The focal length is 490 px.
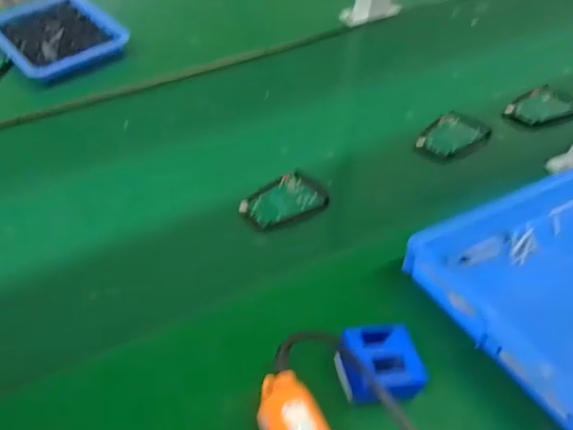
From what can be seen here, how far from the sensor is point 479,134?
2.201 ft

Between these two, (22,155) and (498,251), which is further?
(22,155)

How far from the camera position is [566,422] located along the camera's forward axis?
39.7cm

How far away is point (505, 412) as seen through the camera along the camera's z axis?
0.419 meters

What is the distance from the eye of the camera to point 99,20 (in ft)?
2.524

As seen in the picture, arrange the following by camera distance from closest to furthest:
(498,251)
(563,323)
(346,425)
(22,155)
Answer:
(346,425) → (563,323) → (498,251) → (22,155)

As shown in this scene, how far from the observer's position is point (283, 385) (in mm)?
368

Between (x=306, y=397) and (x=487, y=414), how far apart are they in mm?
159

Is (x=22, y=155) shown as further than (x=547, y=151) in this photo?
No

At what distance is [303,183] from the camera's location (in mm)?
574

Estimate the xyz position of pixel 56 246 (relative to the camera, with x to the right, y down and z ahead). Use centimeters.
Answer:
(-25.4, 3.4, 49.5)

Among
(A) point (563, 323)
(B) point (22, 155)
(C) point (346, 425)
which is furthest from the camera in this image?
(B) point (22, 155)

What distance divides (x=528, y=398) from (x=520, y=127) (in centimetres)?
38.5

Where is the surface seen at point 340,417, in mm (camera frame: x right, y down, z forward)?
(41, 169, 413)

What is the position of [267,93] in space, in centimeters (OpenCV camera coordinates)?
(-3.5, -17.5, 71.0)

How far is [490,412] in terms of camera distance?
42.4 cm

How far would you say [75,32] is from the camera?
0.755m

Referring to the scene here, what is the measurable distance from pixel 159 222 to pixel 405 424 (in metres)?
0.329

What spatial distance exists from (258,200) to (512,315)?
265mm

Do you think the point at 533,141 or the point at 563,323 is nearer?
the point at 563,323

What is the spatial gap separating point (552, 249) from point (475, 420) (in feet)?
0.644

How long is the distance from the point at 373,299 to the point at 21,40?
0.664 metres

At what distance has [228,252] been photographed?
20.47 inches
